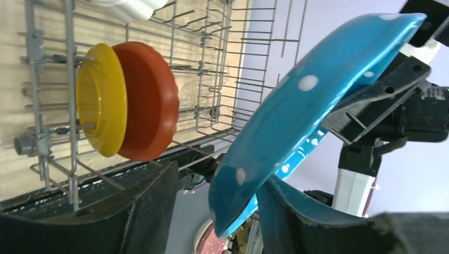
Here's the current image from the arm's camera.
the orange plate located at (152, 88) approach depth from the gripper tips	14.8 cm.
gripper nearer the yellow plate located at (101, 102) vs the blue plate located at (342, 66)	The blue plate.
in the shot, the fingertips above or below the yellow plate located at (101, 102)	Below.
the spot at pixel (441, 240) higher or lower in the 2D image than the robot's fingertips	Lower.
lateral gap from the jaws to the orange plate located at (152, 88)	Left: 8.8 cm.
